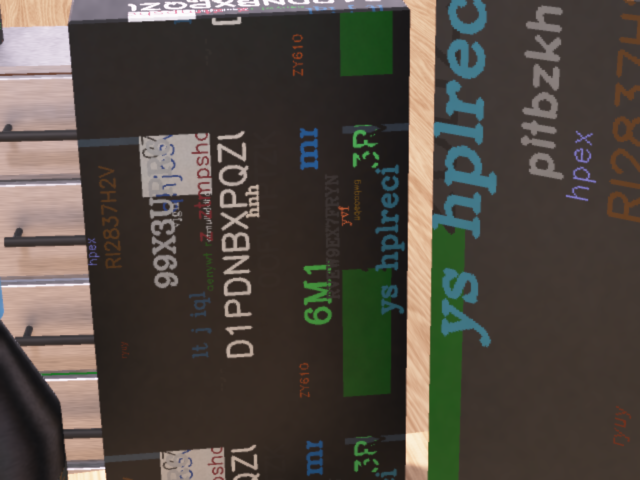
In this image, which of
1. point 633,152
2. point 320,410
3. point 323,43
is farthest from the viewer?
point 320,410

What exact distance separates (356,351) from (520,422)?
99 millimetres

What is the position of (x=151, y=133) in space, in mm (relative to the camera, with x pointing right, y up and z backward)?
(-48, 31, -404)

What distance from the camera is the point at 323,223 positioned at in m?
0.421

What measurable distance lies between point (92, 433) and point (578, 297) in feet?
4.172

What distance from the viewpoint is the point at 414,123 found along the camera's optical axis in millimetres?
3135

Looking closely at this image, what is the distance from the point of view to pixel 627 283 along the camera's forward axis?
1.044 ft

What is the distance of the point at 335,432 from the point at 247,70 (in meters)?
0.122

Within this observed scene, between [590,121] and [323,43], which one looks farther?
[323,43]

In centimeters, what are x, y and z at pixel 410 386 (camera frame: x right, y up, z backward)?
(12.9, -20.8, -200.5)

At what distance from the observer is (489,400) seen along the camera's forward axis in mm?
350

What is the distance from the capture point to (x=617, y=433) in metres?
0.333

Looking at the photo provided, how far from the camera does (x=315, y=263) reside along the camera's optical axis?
42.5cm

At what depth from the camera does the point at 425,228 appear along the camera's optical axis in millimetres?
2558

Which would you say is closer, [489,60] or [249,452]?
[489,60]

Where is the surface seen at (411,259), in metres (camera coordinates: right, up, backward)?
(0.158, -0.034, -2.428)

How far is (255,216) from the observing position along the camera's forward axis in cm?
41.7

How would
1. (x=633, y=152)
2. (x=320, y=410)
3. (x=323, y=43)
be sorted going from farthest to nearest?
(x=320, y=410)
(x=323, y=43)
(x=633, y=152)

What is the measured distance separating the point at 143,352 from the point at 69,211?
3.524 ft

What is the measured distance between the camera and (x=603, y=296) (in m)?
0.323

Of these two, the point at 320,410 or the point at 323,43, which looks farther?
the point at 320,410

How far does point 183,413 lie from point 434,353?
0.114 metres
